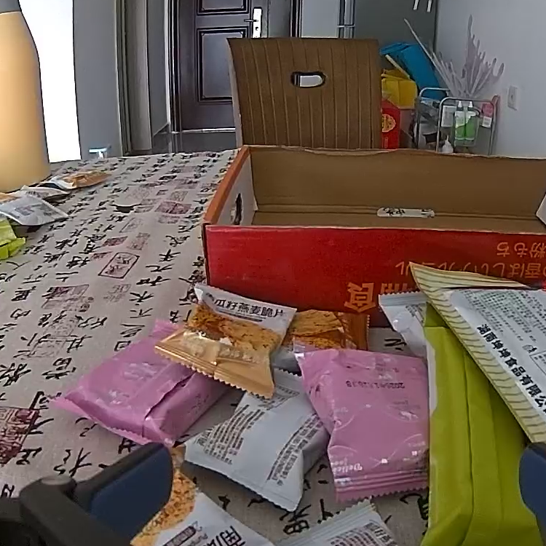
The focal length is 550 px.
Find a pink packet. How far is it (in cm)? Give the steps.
Location: (371, 400)
Opposite edges: (326, 426), (428, 408)
Apparent size = sqrt((428 - 326)**2 + (426 - 408)**2) = 104 px
Real size ~ 4.9 cm
Depth = focal length * real size / apparent size = 550 * 4.9 / 104 = 25.9 cm
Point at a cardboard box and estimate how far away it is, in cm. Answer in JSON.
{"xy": [303, 228], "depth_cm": 31.7}
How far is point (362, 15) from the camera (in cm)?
282.7
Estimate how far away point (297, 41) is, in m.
1.235
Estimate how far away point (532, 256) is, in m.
0.334
